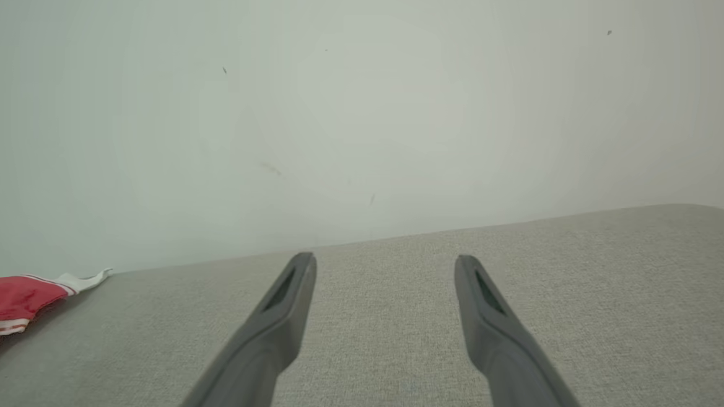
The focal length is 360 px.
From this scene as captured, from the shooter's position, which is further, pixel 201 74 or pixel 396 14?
pixel 201 74

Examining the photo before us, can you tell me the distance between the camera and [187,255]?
0.729 m

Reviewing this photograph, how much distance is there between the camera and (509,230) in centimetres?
40.1

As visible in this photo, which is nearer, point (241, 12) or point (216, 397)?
point (216, 397)

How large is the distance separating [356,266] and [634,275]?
0.862 ft

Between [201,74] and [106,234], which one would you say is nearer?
[201,74]

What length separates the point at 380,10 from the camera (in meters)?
0.526

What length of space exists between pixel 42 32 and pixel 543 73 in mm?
795

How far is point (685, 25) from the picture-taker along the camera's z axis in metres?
0.460

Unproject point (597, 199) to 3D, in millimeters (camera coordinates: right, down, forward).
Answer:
(389, -8, 556)

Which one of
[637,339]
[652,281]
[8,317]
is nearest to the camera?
[637,339]

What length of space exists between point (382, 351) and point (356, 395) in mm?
40

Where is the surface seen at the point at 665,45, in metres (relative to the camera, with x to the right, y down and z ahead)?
(0.422, -0.223, 0.472)

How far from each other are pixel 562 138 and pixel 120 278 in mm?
688

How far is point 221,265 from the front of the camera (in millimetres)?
477

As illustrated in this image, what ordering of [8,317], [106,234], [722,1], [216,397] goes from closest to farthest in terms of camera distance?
[216,397]
[8,317]
[722,1]
[106,234]

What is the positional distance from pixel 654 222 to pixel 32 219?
1.084m

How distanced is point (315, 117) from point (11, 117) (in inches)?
22.65

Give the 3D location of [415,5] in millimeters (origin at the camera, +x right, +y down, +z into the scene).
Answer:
(75, -275, 516)

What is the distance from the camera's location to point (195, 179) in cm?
66.6

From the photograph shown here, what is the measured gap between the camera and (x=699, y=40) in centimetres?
46.2

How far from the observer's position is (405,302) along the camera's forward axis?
0.996ft

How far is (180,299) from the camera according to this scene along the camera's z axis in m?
0.398
